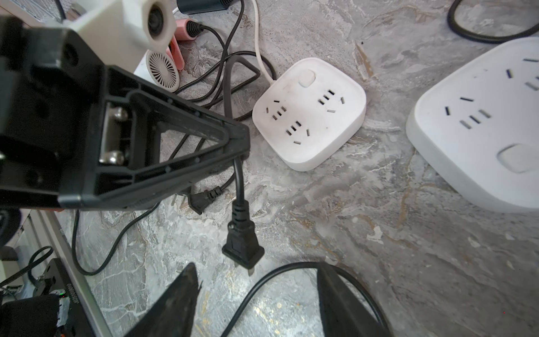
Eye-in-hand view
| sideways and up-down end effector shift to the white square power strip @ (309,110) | 0.05m to the right, then 0.05m up |
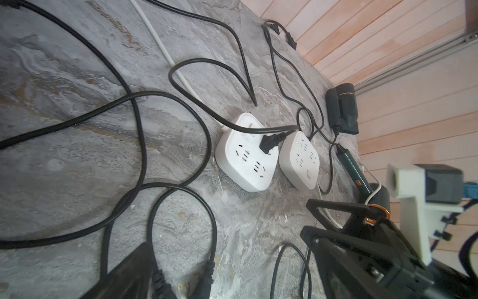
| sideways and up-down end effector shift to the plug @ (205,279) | 0.03m to the left, then 0.11m down |
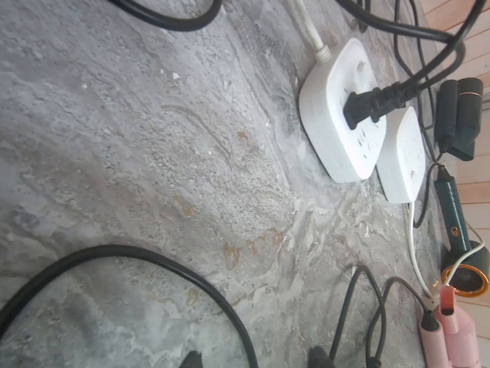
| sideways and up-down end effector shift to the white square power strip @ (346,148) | 0.07m to the right, then 0.04m up |
